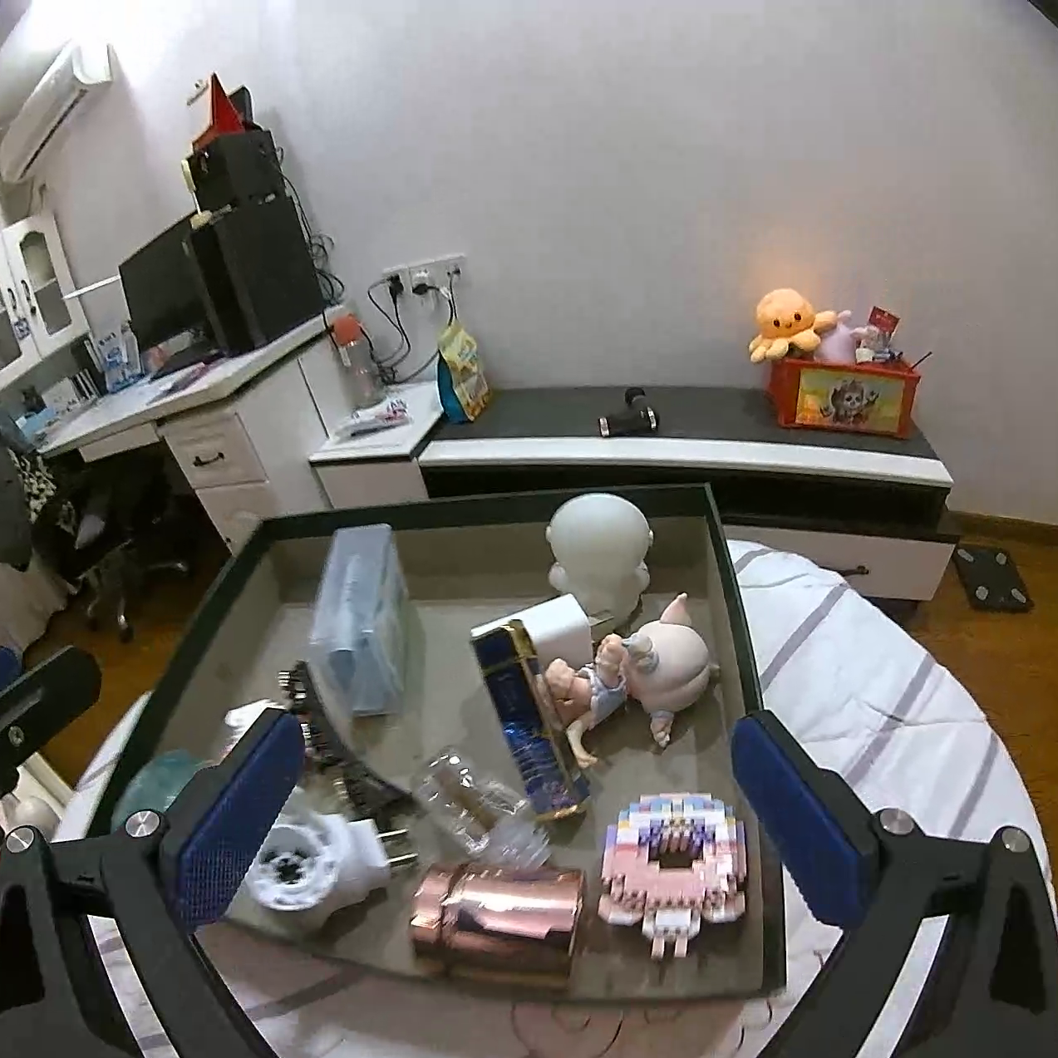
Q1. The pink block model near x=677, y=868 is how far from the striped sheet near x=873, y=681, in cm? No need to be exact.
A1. 14 centimeters.

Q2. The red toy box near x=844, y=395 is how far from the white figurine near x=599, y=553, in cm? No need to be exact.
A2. 95 centimeters.

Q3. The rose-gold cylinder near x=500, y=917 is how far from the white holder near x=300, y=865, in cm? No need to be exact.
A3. 7 centimeters.

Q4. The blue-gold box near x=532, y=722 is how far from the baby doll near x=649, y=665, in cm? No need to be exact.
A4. 5 centimeters.

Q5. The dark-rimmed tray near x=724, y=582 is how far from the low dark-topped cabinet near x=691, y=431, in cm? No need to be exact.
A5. 85 centimeters.

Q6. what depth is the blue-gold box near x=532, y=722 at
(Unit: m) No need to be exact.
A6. 0.18 meters.

